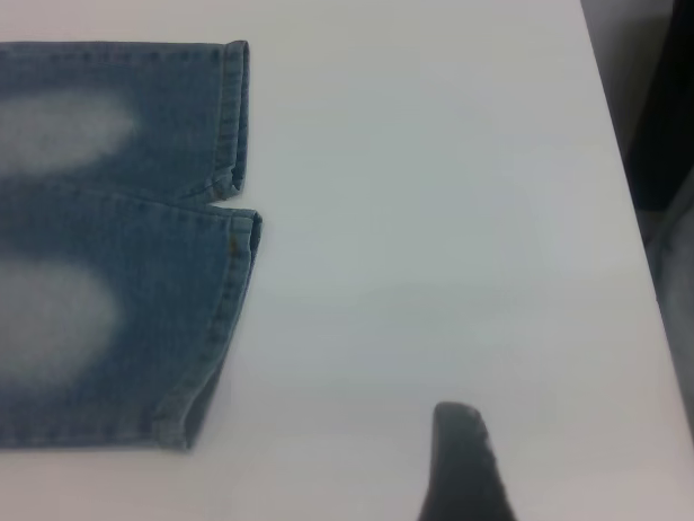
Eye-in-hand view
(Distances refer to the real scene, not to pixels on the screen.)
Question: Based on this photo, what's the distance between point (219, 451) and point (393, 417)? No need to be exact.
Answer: Best guess: 11 cm.

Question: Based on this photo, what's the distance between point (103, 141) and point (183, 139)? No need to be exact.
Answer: Best guess: 6 cm.

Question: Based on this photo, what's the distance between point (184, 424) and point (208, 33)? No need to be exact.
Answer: Best guess: 35 cm.

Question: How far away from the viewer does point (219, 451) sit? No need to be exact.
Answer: I'd say 41 cm.

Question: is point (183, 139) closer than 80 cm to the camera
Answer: yes

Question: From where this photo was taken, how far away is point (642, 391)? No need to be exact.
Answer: The depth is 41 cm.

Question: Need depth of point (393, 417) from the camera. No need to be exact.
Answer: Approximately 41 cm.

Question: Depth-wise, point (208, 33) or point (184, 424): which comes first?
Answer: That would be point (184, 424).

